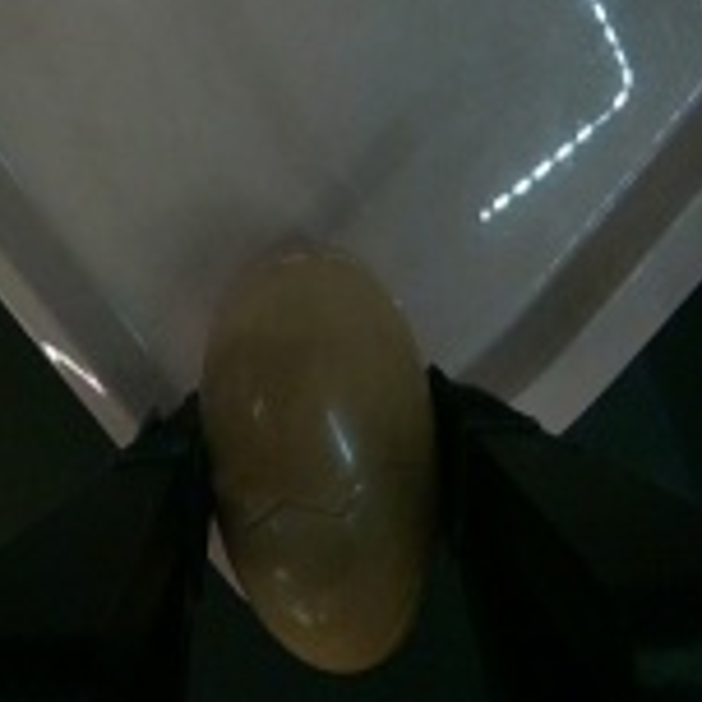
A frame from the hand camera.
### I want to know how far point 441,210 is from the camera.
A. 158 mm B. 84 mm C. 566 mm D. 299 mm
A

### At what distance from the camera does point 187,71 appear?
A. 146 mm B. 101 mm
A

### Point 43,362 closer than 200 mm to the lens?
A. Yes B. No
A

